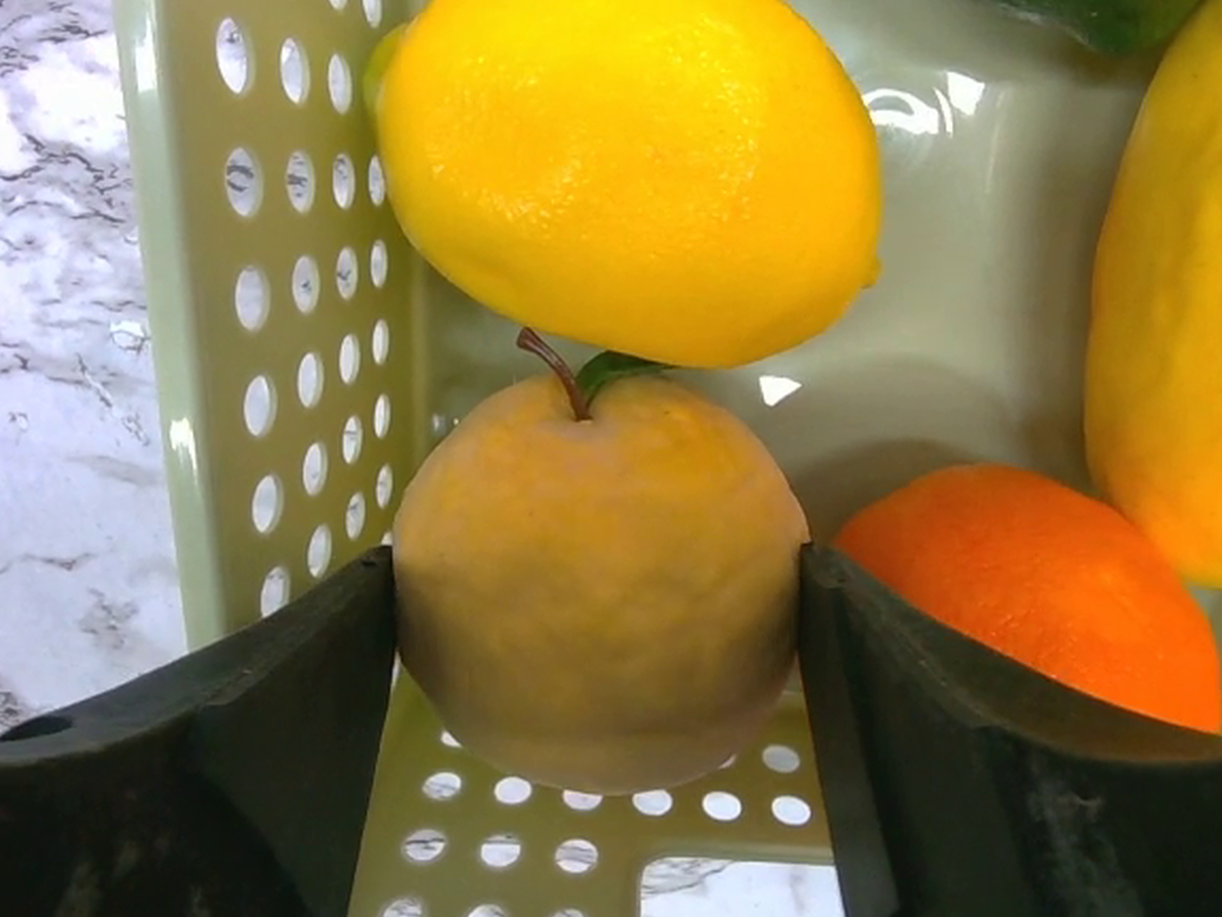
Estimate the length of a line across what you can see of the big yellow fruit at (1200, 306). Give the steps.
Actual size ~ 9.9 cm
Edge pixels: (1200, 11), (1200, 584)
Size in pixels = 584 - 11 = 573 px
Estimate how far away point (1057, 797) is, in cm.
6.0
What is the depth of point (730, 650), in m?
0.123
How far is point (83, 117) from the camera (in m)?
0.169
